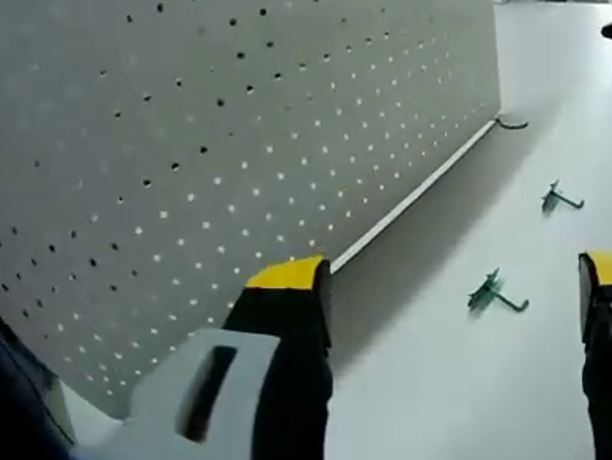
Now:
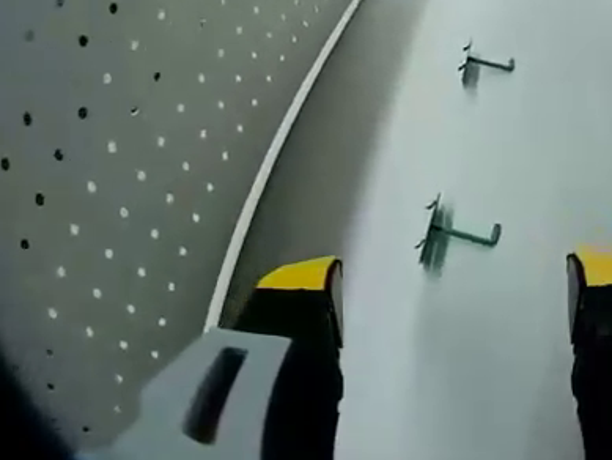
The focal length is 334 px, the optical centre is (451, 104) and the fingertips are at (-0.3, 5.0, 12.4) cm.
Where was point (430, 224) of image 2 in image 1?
[483, 285]
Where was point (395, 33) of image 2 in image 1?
[507, 162]
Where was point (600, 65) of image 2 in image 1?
out of view
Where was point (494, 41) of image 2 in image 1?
[576, 184]
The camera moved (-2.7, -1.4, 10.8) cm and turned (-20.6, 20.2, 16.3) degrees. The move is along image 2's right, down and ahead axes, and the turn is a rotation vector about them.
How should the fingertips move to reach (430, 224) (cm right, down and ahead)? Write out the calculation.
In image 1: (483, 285)
Lens distortion: too large to triangulate
Estimated depth ≈ 18.1 cm
Right of the camera ≈ -1.2 cm
Down from the camera ≈ 6.9 cm
Offset = (right, down, depth) − fingertips = (-1.2, 6.9, 18.1) − (-0.3, 5.0, 12.4) = (-0.9, 1.9, 5.7) cm
Between the fingers? no
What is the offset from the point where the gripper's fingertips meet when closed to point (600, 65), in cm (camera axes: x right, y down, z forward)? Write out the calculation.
In image 1: out of view, so can't triangulate
Estimated depth ≈ 27.4 cm
Right of the camera ≈ 13.2 cm
Down from the camera ≈ -3.4 cm
Offset = (right, down, depth) − fingertips = (13.2, -3.4, 27.4) − (-0.3, 5.0, 12.4) = (13.5, -8.4, 15.0) cm
Between the fingers? no
